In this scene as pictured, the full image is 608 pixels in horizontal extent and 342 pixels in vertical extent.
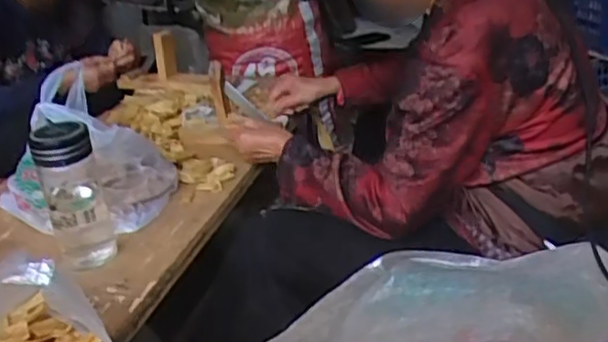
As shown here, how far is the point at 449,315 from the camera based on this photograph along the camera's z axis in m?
0.707

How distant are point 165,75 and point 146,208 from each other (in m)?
0.565

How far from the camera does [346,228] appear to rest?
2.940ft

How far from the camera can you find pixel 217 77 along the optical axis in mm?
1055

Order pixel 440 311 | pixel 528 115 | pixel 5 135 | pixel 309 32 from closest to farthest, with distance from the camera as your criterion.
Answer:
pixel 440 311
pixel 528 115
pixel 5 135
pixel 309 32

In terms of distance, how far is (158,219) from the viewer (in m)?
0.887

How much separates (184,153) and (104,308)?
0.411 meters

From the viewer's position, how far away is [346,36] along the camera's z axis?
1.877 metres

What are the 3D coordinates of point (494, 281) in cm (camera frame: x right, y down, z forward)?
(21.9, 12.7, 74.0)

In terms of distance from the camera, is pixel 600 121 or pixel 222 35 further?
pixel 222 35

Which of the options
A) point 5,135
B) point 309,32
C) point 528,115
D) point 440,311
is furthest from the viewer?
point 309,32

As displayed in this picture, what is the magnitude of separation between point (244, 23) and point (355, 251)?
3.591ft

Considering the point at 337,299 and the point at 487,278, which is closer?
the point at 487,278

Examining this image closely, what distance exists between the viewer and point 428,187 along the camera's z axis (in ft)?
2.695

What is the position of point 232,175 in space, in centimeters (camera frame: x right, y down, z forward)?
(-11.0, 0.6, 98.0)

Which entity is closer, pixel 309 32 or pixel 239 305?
pixel 239 305

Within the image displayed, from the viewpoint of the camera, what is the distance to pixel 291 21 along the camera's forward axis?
5.478 feet

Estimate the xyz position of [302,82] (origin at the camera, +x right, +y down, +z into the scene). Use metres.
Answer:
(-0.002, -0.154, 1.116)

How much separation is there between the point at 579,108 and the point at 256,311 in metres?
0.513

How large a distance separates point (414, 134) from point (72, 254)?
456 millimetres

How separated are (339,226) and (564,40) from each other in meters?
0.390

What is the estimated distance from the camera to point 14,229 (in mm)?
901

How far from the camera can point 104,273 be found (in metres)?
0.784
